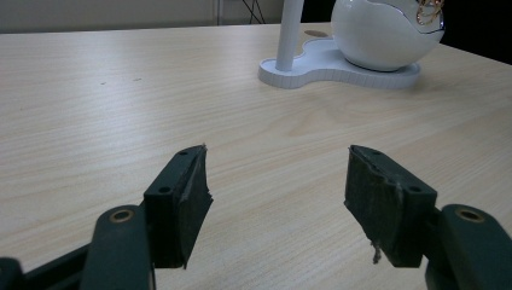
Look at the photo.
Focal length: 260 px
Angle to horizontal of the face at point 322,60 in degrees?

approx. 2°

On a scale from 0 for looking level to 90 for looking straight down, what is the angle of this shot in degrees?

approx. 37°

